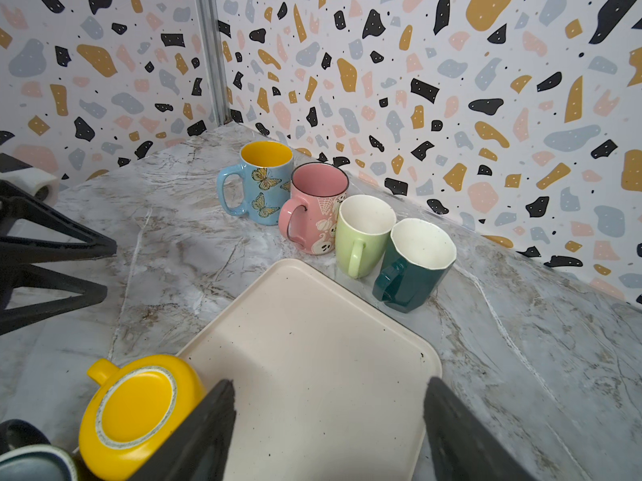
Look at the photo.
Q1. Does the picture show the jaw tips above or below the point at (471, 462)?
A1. above

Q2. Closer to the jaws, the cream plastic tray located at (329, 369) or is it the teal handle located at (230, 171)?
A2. the cream plastic tray

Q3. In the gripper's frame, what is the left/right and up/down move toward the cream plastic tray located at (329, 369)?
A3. 0.2 cm to the right, 19.6 cm down

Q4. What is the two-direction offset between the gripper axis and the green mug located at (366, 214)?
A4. 6.2 cm to the right, 7.3 cm down

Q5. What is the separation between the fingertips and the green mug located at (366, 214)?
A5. 34.5 cm

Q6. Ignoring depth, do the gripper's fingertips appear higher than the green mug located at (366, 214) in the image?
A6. no

